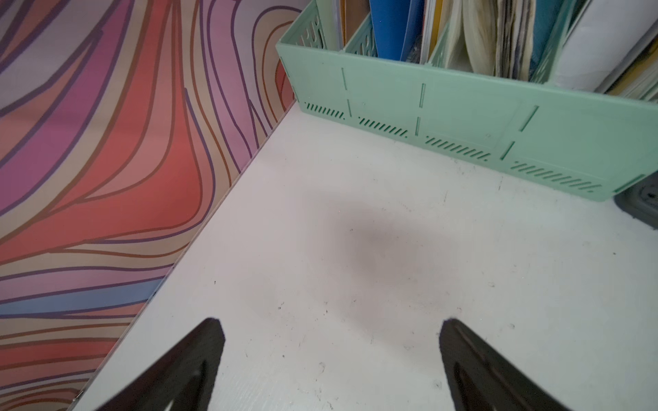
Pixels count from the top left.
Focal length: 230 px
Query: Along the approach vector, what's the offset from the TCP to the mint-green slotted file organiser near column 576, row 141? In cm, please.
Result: 11.5 centimeters.
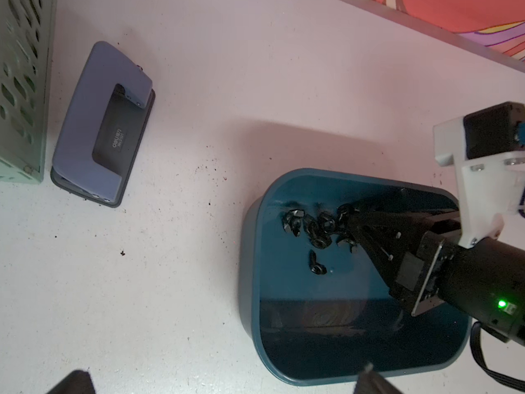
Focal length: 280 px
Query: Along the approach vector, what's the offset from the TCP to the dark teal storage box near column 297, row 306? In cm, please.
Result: 16.6 centimeters.
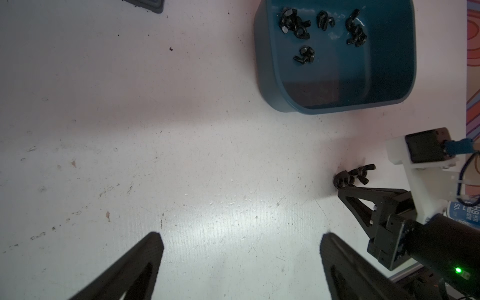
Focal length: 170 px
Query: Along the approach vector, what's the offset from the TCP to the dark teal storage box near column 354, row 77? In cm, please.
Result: 25.5 centimeters.
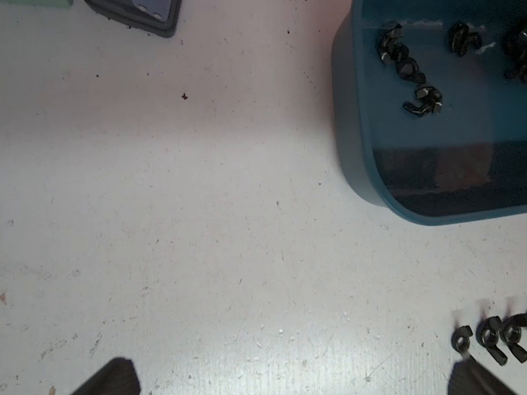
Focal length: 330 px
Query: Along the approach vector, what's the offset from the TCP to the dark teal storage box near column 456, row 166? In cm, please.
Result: 20.6 centimeters.
